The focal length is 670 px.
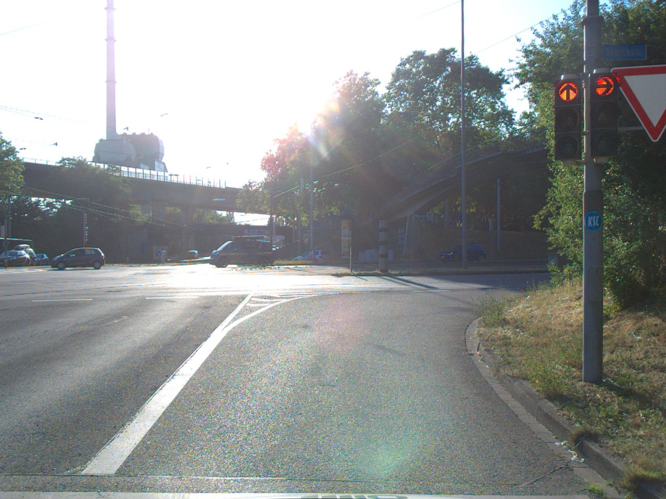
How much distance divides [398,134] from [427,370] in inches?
2606

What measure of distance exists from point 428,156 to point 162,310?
64.7m

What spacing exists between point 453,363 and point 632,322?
9.30 ft

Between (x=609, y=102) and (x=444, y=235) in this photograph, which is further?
(x=444, y=235)

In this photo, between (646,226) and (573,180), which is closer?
(646,226)

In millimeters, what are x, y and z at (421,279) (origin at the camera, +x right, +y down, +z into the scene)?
(3751, 1205, 28544)

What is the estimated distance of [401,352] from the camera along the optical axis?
980cm

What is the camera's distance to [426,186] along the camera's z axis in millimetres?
59118

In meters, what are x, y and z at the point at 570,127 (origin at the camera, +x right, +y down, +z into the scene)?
(2.46, -1.21, 7.01)

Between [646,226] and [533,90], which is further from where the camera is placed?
[533,90]

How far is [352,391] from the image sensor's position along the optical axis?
715 cm

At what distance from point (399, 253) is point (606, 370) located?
67.3 metres

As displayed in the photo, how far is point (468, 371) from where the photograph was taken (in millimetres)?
8385

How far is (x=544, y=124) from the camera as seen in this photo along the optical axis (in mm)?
11984

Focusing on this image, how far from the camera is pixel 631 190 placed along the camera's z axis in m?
9.88

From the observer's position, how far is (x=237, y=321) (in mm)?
13326

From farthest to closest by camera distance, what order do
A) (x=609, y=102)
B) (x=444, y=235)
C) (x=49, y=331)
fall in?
1. (x=444, y=235)
2. (x=49, y=331)
3. (x=609, y=102)

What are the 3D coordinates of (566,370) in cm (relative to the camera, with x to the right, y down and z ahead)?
(227, 113, 661)

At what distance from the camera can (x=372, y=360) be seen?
9.07m

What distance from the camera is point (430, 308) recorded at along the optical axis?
16.5 m

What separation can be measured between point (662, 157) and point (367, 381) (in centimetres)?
569

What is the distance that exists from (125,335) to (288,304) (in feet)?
20.5

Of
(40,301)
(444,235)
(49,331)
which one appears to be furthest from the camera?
(444,235)
